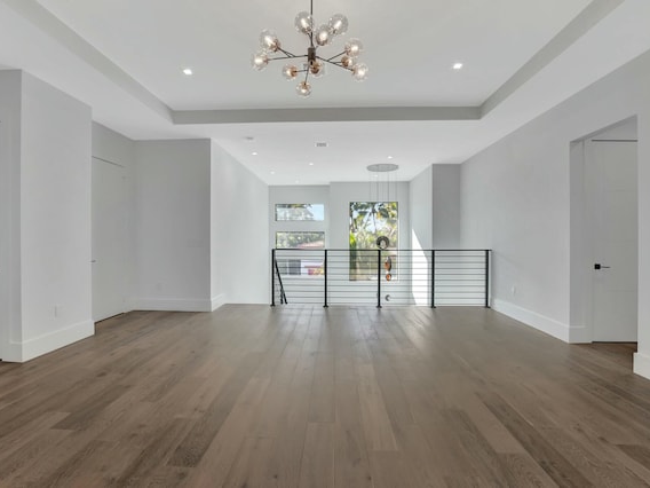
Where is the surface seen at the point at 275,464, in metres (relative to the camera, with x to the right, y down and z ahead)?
(-0.25, 1.12, 1.75)

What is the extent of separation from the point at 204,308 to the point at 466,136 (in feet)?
16.2

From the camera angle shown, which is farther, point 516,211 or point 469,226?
point 469,226

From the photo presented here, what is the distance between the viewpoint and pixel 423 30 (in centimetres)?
292

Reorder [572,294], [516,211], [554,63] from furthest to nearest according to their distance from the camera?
1. [516,211]
2. [572,294]
3. [554,63]

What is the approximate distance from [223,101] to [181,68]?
0.86 meters

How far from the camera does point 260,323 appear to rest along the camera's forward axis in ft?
15.4

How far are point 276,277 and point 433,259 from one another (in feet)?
20.6

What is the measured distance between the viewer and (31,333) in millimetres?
3311

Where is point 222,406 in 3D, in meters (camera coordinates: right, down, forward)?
(-0.70, 1.11, 2.36)

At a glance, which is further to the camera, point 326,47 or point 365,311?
point 365,311

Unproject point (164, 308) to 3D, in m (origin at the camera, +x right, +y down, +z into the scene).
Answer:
(-2.58, 1.04, 5.51)

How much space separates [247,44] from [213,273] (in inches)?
140

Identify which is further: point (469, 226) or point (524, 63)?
point (469, 226)

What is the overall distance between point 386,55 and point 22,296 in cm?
412

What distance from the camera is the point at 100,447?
1876mm

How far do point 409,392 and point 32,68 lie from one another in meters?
4.37

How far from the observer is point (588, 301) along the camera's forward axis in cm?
389

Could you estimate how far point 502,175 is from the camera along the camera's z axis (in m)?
5.47

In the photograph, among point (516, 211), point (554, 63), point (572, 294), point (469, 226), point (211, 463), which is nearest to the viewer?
point (211, 463)

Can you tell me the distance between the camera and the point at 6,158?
3.23 metres

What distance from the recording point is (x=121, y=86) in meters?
3.64

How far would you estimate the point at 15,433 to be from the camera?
2.01 meters
